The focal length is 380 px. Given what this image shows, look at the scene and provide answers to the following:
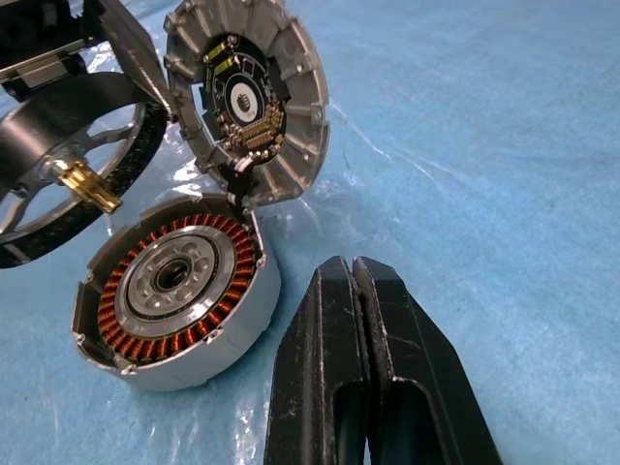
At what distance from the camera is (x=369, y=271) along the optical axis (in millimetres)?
83

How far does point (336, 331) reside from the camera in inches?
2.64

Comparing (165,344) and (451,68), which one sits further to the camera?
(451,68)

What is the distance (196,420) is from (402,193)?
14.3 cm

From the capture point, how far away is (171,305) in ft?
0.519

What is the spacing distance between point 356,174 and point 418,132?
47mm

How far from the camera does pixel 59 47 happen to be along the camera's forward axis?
0.165m

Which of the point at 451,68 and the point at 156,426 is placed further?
the point at 451,68

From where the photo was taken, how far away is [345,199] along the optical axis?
0.208m

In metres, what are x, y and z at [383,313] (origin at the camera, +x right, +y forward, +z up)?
(0.014, 0.070, -0.014)

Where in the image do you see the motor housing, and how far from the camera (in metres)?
[174, 295], 0.161 metres

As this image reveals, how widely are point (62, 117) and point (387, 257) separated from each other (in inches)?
5.42

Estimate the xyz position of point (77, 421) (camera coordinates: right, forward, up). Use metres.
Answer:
(-0.101, 0.169, -0.083)

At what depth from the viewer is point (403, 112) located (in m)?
0.240

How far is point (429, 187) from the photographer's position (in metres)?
0.196

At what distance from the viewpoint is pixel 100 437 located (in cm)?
16.1

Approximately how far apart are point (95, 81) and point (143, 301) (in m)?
0.089

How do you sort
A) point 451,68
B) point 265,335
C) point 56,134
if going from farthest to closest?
point 451,68, point 265,335, point 56,134
